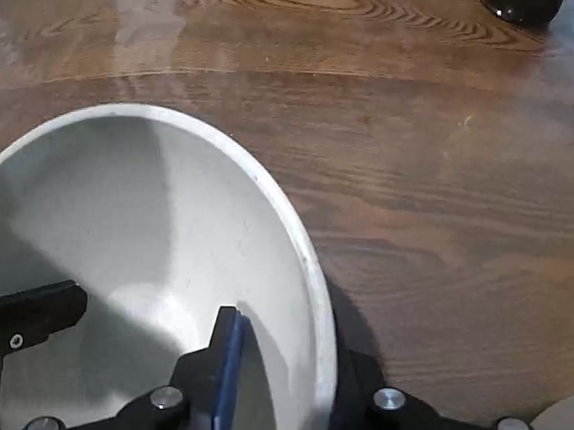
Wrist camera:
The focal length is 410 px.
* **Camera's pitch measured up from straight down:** 27°
